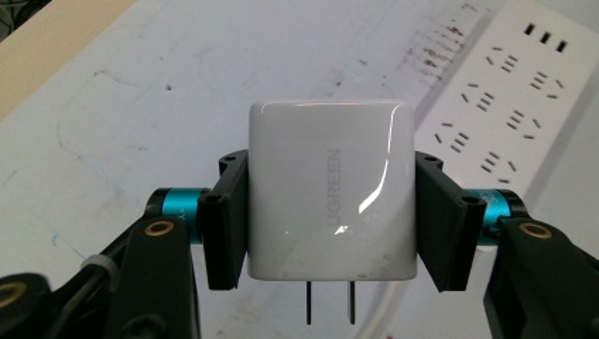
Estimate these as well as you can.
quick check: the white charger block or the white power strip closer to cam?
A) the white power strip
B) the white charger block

B)

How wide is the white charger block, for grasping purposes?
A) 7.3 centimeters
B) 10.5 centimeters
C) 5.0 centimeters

C)

